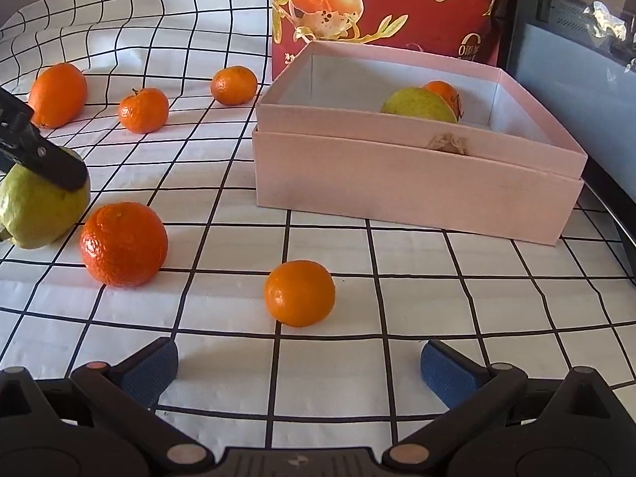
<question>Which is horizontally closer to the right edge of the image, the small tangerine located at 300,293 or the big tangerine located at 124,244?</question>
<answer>the small tangerine</answer>
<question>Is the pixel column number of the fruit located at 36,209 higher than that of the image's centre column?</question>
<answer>no</answer>
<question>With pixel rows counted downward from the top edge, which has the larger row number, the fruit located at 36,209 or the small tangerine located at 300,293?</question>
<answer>the small tangerine</answer>
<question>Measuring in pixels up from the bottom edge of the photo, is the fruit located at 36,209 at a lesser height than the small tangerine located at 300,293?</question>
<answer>no</answer>
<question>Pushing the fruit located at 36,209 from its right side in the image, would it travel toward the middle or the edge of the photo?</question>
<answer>the edge</answer>
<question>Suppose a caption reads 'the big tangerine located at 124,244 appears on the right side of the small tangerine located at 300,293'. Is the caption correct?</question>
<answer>no</answer>
